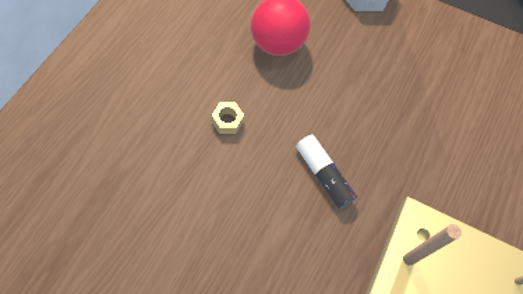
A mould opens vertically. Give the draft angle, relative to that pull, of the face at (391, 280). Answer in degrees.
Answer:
roughly 90 deg
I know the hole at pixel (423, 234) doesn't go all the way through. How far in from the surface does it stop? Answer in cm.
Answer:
roughly 0.6 centimeters
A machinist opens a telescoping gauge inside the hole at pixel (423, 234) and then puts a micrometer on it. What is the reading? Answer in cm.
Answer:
roughly 0.8 centimeters
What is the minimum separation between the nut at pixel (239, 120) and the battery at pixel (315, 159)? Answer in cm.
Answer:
roughly 4.1 centimeters
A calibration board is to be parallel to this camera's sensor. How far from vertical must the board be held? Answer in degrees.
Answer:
roughly 65 deg
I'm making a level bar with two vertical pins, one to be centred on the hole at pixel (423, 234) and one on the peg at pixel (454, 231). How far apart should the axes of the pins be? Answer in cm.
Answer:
roughly 1.9 centimeters
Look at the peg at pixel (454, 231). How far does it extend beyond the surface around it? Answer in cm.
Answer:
roughly 6.3 centimeters
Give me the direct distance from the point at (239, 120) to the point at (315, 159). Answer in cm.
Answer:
roughly 5.7 centimeters
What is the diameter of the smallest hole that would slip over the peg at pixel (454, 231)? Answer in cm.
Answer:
roughly 0.7 centimeters
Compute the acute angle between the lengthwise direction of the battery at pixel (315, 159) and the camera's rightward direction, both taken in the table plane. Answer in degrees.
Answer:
roughly 59 deg
